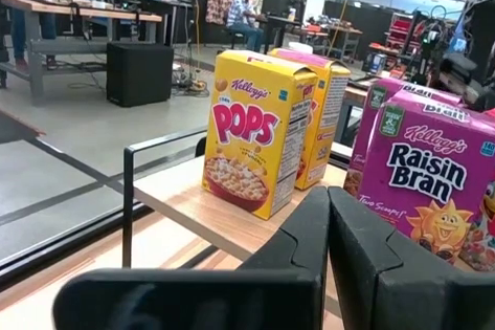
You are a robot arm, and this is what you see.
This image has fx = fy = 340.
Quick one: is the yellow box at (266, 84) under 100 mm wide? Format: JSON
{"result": true}
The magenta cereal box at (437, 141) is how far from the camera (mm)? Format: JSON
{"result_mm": 213}
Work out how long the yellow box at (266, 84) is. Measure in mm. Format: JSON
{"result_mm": 130}
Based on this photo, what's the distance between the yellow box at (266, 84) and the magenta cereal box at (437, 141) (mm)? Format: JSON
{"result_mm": 129}
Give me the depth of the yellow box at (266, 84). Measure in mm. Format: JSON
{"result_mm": 259}
